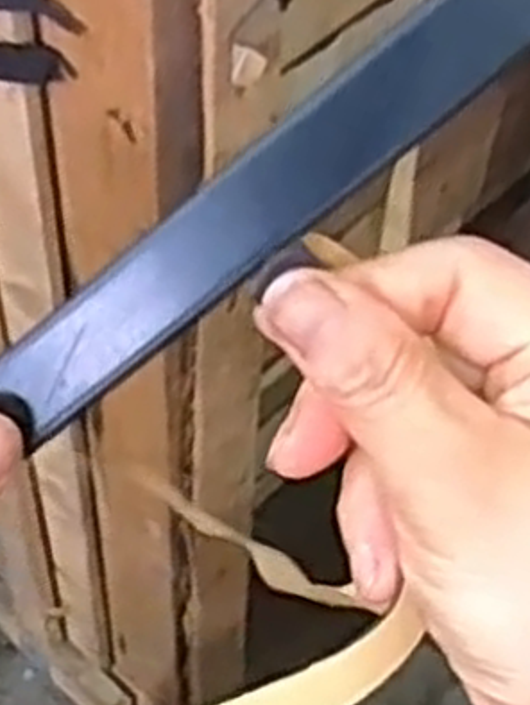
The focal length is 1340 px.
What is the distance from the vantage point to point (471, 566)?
249mm

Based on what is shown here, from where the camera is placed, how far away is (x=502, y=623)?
248mm

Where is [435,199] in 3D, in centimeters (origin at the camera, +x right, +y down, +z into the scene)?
(10.5, -9.3, 84.6)

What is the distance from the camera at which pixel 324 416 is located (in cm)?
27.1

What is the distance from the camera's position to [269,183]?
26.8 centimetres

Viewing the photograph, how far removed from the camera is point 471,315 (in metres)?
0.268

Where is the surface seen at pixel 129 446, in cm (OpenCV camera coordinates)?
(-6.3, 4.4, 62.3)

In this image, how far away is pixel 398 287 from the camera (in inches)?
10.66

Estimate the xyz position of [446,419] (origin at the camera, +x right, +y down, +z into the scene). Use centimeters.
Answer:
(3.4, 1.3, 25.4)

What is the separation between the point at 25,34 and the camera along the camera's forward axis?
1.479 ft

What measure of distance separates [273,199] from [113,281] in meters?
0.036

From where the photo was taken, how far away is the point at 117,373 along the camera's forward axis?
278mm

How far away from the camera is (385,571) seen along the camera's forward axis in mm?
267
